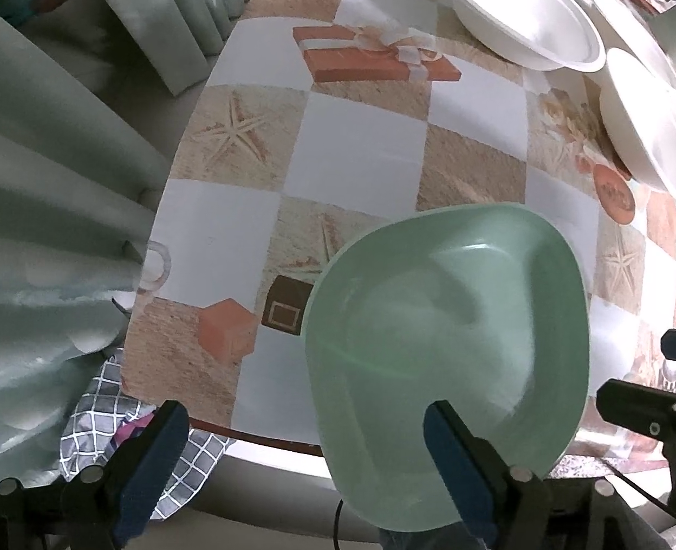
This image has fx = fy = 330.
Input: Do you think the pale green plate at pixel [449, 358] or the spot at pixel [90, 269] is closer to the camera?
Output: pale green plate at pixel [449, 358]
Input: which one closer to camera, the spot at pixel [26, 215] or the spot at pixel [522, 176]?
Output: spot at pixel [522, 176]
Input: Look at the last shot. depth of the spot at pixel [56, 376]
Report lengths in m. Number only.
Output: 0.410
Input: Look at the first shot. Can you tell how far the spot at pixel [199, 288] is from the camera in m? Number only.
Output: 0.152
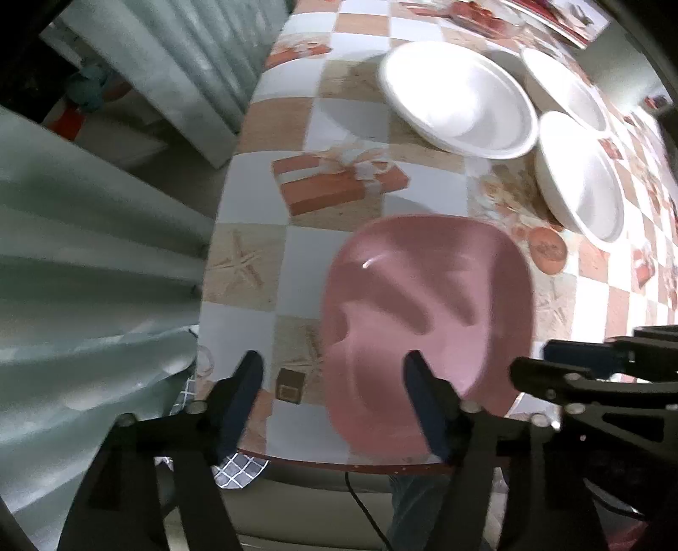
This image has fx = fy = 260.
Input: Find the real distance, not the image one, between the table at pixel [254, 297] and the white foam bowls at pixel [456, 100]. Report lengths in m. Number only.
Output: 0.248
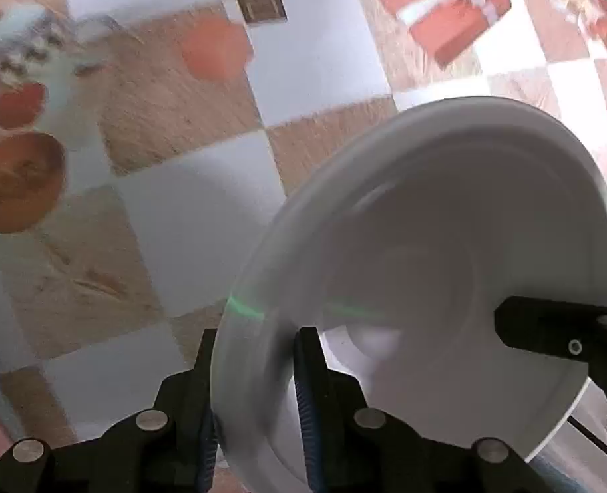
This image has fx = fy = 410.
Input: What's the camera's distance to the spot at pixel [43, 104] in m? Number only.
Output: 0.131
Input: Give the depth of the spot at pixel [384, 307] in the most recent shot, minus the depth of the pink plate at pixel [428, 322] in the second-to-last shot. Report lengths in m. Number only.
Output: -0.021
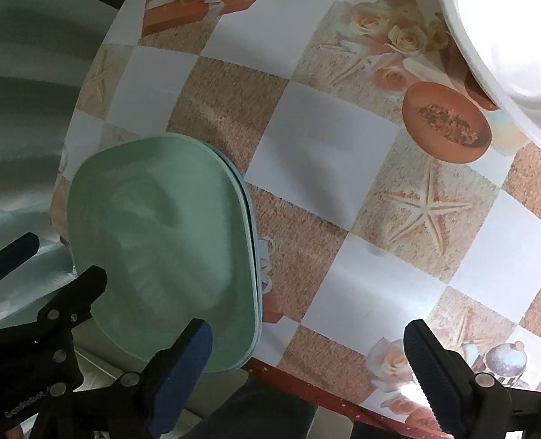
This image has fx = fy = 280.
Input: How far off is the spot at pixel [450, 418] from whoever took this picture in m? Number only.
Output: 0.056
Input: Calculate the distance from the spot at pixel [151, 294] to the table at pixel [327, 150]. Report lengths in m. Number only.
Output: 0.195
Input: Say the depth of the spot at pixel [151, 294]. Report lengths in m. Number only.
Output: 0.236
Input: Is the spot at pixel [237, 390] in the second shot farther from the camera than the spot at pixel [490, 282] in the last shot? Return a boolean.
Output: False
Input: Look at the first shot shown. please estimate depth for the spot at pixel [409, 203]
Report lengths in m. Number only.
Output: 0.158
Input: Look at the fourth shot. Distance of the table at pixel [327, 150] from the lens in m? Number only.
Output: 0.195
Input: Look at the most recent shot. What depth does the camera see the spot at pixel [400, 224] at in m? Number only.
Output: 0.185
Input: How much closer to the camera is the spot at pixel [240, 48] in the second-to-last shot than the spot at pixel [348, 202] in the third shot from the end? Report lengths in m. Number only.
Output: 0.026
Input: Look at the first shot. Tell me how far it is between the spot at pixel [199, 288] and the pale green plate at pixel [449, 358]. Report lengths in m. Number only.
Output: 0.124
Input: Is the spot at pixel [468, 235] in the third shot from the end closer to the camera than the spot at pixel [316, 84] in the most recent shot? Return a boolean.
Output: True
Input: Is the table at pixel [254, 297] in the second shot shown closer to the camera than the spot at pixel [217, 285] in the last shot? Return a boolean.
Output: True
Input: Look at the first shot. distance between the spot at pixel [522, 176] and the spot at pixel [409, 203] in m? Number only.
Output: 0.074
